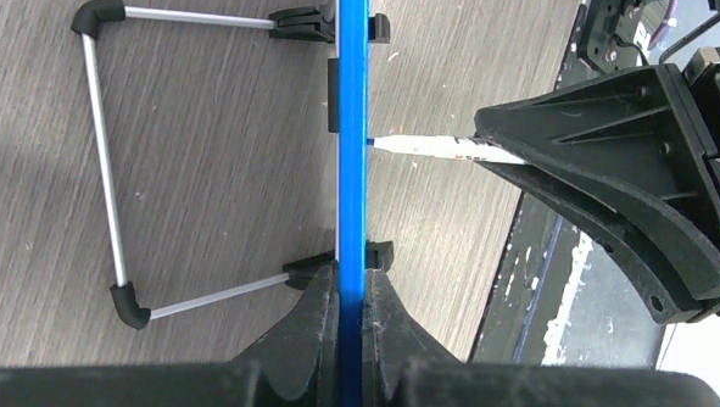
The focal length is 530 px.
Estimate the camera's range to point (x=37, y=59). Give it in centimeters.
That's 23.1 cm.

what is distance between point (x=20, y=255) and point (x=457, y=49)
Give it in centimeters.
Best guess: 30.2 cm.

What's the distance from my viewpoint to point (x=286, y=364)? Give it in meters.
Close to 0.079 m.

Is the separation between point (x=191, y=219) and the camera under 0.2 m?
no

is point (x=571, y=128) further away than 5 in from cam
yes

